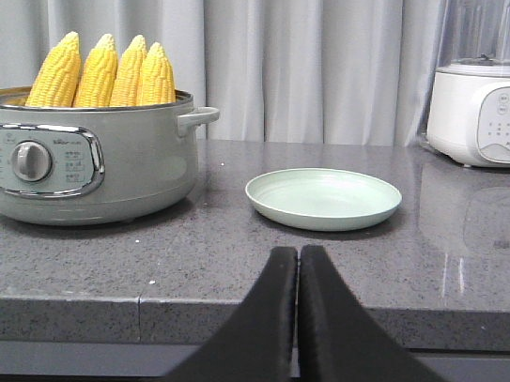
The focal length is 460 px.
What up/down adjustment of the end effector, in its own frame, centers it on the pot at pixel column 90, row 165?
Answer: Down: 3.8 inches.
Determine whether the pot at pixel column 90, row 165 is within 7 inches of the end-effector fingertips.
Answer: Nope.
